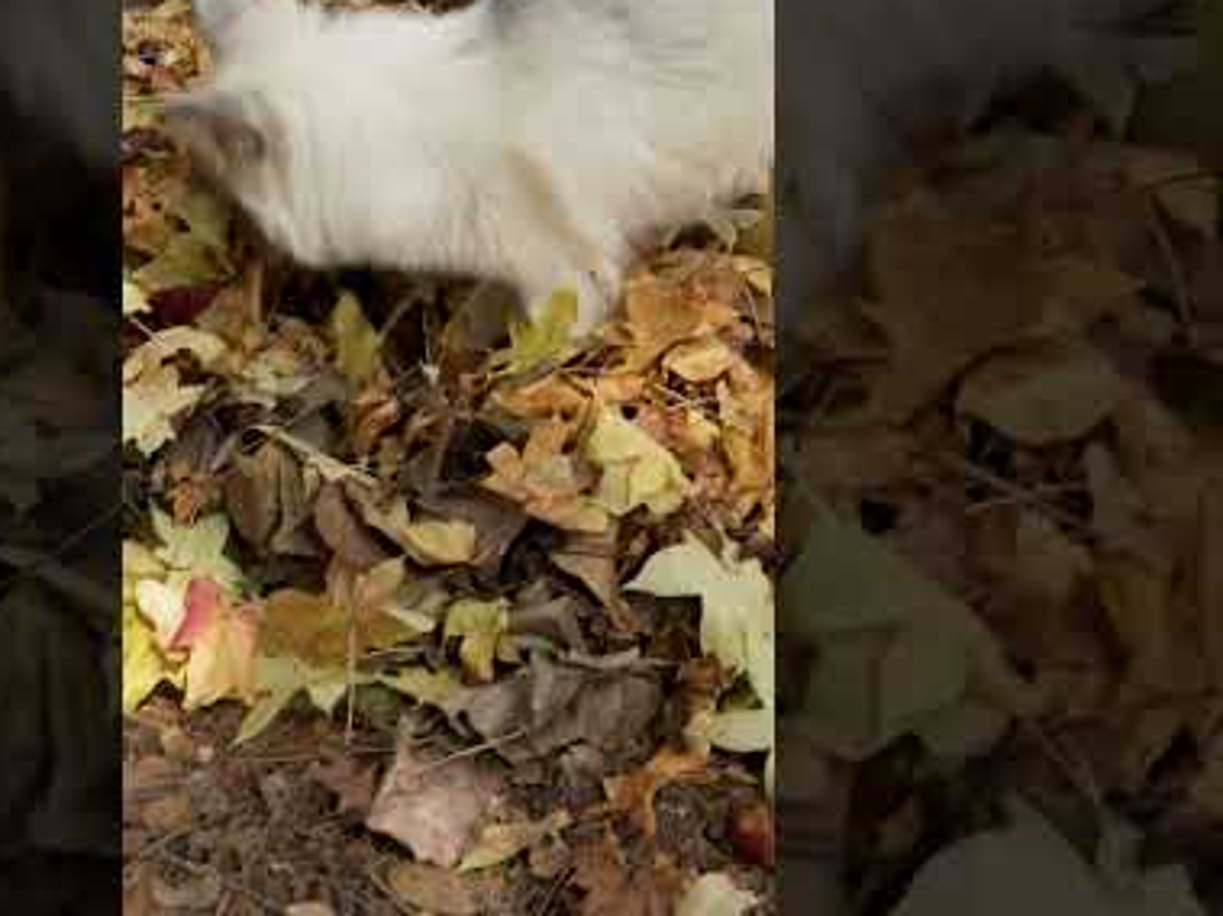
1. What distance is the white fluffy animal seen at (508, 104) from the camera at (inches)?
67.9
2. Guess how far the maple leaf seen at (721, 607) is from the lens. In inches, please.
55.8
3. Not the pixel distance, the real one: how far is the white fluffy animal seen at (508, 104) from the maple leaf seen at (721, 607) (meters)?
0.444
